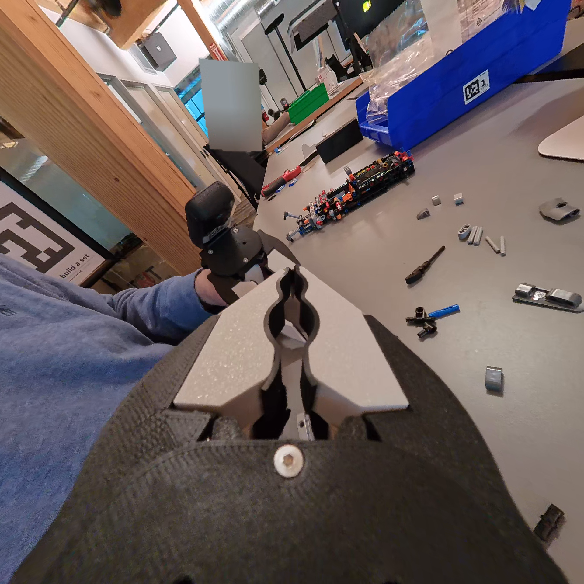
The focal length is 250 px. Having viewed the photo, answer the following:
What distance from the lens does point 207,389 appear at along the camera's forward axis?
0.067 metres

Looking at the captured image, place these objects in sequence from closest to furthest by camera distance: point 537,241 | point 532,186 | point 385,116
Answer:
point 537,241 → point 532,186 → point 385,116

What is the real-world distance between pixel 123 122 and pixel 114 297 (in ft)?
1.648

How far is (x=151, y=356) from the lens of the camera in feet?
0.969

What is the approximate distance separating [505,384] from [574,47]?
59.2 cm

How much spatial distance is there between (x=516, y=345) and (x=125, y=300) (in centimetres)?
49.2

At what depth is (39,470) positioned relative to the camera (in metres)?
0.171

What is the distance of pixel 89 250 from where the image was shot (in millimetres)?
701

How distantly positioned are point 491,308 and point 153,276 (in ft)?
10.568

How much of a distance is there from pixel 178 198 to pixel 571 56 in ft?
2.686

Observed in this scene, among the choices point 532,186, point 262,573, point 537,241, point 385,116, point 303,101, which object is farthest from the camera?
point 303,101

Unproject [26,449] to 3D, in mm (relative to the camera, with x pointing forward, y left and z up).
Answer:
(174, 188, -112)

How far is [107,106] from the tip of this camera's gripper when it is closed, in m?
0.777

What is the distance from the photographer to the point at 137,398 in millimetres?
65

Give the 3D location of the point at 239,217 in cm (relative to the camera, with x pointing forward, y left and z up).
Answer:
(443.3, 94.9, 134.0)

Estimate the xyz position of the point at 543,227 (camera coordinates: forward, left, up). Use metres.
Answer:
(0.216, -0.222, 0.057)

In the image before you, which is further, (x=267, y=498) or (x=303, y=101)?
(x=303, y=101)

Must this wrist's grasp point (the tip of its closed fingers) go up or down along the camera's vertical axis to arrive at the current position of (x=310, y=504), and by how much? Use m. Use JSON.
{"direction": "down", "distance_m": 0.053}

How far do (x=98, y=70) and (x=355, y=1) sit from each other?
5028 millimetres

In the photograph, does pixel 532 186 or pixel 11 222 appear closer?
pixel 532 186

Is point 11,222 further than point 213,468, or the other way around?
point 11,222

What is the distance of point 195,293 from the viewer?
1.164 feet

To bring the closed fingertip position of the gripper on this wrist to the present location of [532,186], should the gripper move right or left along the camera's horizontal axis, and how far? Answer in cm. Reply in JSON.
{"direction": "right", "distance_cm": 24.9}

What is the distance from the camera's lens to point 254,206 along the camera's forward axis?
8.010ft

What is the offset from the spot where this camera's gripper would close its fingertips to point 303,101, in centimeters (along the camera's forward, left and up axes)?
(148.0, -7.5, 125.5)

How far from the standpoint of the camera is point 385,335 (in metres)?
0.086

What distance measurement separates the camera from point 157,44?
4.577 m
